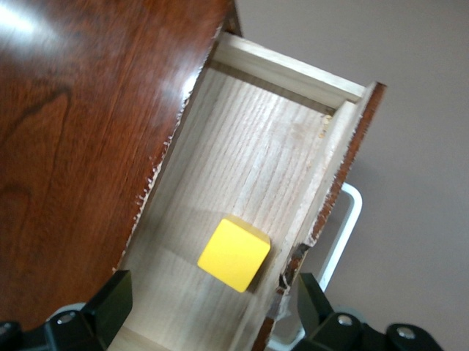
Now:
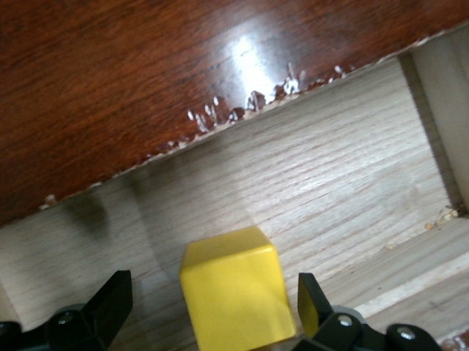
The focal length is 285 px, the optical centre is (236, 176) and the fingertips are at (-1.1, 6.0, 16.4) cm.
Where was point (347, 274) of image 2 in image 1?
[297, 198]
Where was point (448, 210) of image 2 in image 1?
[324, 118]
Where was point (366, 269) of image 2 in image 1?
[304, 187]
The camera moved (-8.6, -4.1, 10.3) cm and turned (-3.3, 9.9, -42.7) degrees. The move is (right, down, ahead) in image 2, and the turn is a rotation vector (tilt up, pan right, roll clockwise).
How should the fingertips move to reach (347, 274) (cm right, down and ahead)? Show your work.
Same point in image 1: (297, 198)
Lens distortion: small
Without the rotation = (297, 198) rotated by (3.3, -9.9, 42.7) degrees = (227, 200)
Shift in x = 227 - 347 = -120 px
Pixels from centre = 227 - 236 = -9 px
Depth = (focal length * move right - pixels from centre * move ahead) / shift = (285 * (-8.6) - (-9) * 10.3) / (-120) = (-2451 - (-92.7)) / (-120) = -2358.3 / (-120) = 19.7 cm
Right of the camera ~ 7.8 cm
Down from the camera ~ 6.9 cm
Offset = (right, down, depth) - fingertips = (7.8, 6.9, 19.7) - (-1.1, 6.0, 16.4) = (8.9, 0.9, 3.3) cm
Is that point where the fingertips would close? no
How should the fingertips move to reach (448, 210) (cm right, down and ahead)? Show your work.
Same point in image 1: (324, 118)
Lens distortion: small
Without the rotation = (324, 118) rotated by (3.3, -9.9, 42.7) degrees = (298, 161)
Shift in x = 298 - 448 = -150 px
Pixels from centre = 298 - 236 = 62 px
Depth = (focal length * move right - pixels from centre * move ahead) / shift = (285 * (-8.6) - 62 * 10.3) / (-150) = (-2451 - 638.6) / (-150) = -3089.6 / (-150) = 20.6 cm
Right of the camera ~ 15.5 cm
Down from the camera ~ 2.5 cm
Offset = (right, down, depth) - fingertips = (15.5, 2.5, 20.6) - (-1.1, 6.0, 16.4) = (16.6, -3.5, 4.2) cm
Is that point where the fingertips would close? no
